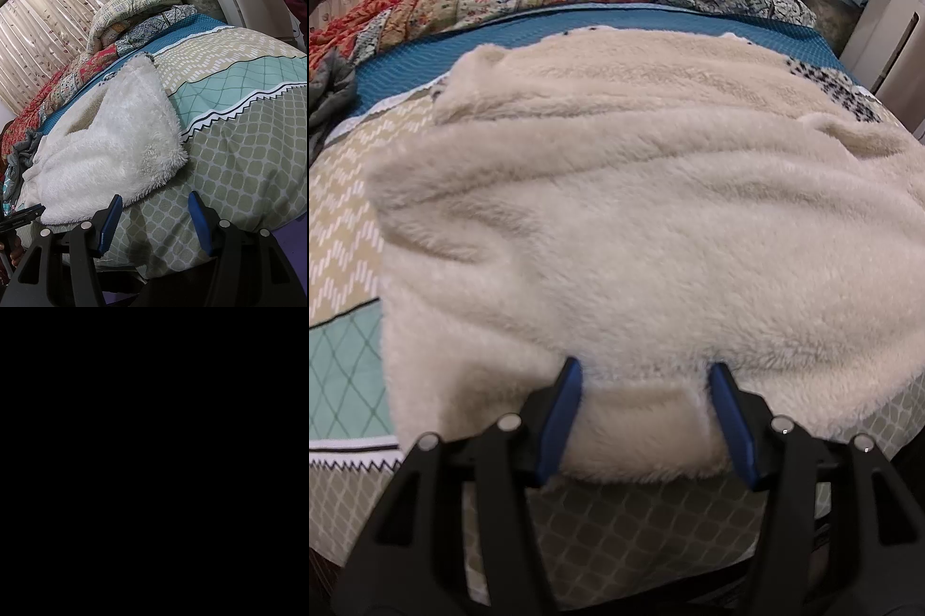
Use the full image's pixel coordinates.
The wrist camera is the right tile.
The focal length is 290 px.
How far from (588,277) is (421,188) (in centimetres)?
9.6

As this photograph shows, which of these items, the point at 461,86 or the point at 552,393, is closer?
the point at 552,393

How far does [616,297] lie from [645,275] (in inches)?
0.54

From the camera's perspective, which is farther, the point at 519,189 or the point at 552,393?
the point at 519,189

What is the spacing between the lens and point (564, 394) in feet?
0.30

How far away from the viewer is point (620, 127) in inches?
4.68

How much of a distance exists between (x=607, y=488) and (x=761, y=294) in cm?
9.7

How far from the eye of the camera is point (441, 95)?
11.6cm

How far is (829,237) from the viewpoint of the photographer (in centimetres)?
11.2

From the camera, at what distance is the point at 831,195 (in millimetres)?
113

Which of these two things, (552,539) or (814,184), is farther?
(814,184)

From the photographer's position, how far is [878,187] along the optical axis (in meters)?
0.12

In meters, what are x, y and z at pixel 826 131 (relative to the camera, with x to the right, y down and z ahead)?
(0.141, -0.122, 0.133)

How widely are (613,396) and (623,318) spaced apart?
2.9cm

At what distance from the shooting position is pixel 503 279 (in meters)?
0.11

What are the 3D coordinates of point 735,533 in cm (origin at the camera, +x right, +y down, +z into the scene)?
(4.7, 9.7, 8.9)

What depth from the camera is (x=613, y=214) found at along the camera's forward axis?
11.6cm
